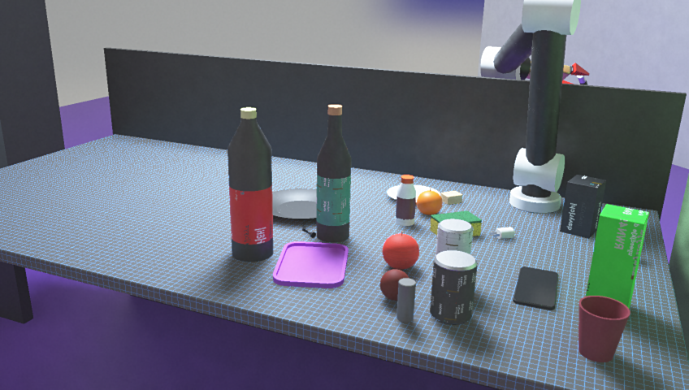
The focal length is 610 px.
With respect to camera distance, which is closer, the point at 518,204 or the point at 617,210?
the point at 617,210

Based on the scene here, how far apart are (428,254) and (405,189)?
0.193m

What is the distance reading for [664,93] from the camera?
1.519 m

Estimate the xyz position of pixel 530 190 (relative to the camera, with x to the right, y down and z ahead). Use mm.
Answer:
(483, -12, 1581)

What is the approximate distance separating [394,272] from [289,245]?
0.305m

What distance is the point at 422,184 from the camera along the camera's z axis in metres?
1.776

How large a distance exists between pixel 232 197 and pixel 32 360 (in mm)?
1278

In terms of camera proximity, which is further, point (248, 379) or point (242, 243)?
point (248, 379)

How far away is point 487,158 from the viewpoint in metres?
1.740

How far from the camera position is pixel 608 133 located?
5.238ft

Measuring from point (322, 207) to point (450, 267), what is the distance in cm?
41.1

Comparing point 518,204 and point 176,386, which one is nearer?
point 518,204

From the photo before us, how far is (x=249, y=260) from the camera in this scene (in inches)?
49.73

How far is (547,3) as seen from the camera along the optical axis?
4.400 feet

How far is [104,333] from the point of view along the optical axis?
220.7 cm

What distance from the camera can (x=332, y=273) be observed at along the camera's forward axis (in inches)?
47.93

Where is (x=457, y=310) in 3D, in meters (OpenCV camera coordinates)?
(0.191, 0.197, 1.037)

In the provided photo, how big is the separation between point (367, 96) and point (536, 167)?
0.549 metres

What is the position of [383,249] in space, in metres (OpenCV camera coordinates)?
(0.080, 0.111, 1.235)

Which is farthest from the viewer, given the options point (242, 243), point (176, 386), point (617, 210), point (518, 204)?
point (176, 386)

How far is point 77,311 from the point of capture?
2346mm

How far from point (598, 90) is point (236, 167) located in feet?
3.183

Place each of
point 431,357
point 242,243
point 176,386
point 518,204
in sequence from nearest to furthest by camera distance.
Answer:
point 431,357
point 242,243
point 518,204
point 176,386
